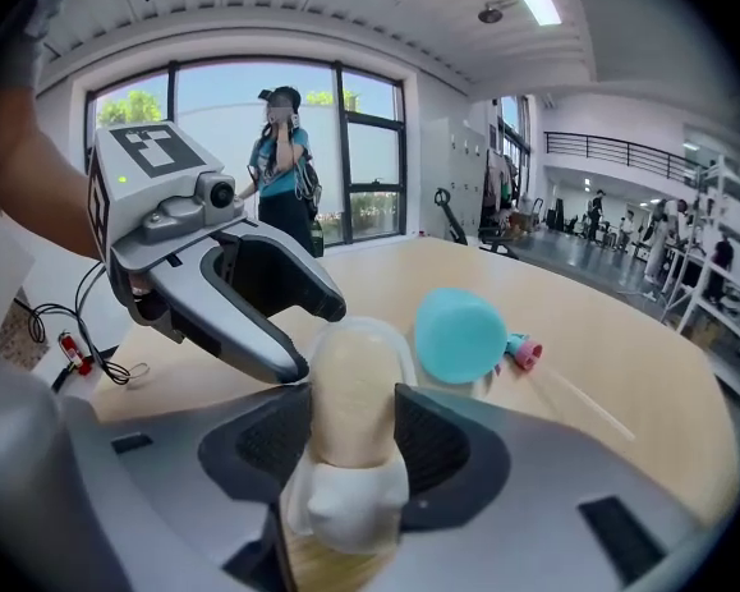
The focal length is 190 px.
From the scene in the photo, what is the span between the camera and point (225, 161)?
128.1 centimetres

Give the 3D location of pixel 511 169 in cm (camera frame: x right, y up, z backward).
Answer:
(259.8, 223.5, -270.7)

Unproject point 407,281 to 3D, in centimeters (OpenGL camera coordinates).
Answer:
(7.9, 3.0, -40.9)

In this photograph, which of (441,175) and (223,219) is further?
(441,175)

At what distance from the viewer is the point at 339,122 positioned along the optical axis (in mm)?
1646

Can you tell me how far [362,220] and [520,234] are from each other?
10.289ft

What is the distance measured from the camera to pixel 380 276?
0.435 metres

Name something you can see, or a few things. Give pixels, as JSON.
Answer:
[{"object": "soap", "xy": [353, 376]}, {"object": "dish", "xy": [353, 509]}, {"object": "person", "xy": [283, 152]}]

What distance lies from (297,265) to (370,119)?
2.610m

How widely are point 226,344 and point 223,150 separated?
2.181 metres

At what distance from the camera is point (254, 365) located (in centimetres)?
7.7

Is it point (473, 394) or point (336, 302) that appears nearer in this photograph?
point (336, 302)

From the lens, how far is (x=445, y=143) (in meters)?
1.721

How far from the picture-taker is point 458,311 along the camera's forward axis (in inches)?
5.88

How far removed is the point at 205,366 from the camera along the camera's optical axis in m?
0.192

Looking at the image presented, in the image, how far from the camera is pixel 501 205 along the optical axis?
9.787ft

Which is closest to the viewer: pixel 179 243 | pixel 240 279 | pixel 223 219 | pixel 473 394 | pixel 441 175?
pixel 179 243

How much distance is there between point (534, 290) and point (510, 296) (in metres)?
0.082
